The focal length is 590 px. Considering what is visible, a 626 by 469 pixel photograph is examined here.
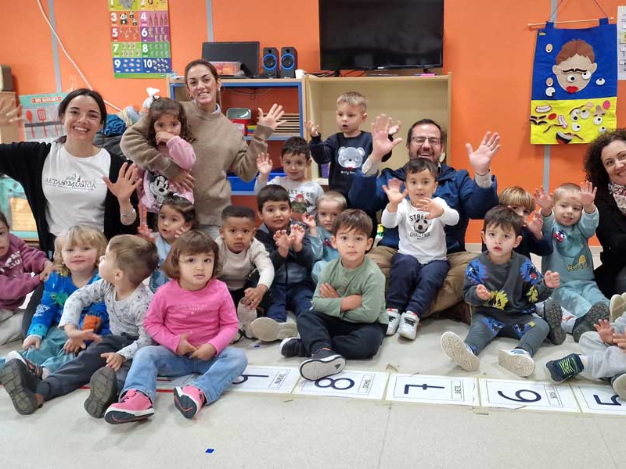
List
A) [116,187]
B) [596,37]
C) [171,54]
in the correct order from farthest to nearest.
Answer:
[171,54] > [596,37] > [116,187]

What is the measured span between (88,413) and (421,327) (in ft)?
5.18

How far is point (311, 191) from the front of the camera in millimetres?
3381

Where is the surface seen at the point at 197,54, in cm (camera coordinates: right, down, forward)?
(-95, -149, 498)

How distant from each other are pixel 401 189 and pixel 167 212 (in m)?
1.24

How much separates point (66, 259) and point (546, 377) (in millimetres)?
2067

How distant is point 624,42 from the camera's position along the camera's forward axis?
4167 millimetres

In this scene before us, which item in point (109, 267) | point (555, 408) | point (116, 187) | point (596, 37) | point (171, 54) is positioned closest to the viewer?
point (555, 408)

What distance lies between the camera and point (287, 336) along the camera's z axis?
2.80 m

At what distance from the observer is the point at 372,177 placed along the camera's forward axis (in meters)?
3.14

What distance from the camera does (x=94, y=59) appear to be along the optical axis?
523cm

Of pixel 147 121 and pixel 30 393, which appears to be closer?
pixel 30 393

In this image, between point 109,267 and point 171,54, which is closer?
point 109,267

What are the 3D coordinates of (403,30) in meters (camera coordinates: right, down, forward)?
(0.68, -1.54, 4.41)

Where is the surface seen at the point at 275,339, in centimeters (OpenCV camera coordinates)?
(-17, 49, 278)

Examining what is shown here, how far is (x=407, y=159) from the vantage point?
4727 mm

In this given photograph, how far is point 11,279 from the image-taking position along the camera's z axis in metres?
2.89

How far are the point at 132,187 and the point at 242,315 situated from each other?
0.83m

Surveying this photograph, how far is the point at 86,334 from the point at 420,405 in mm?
1302

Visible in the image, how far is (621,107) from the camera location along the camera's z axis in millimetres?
4259

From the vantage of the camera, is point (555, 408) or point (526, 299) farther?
point (526, 299)

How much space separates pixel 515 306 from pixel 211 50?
3.31 meters

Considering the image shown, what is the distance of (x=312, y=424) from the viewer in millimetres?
1975
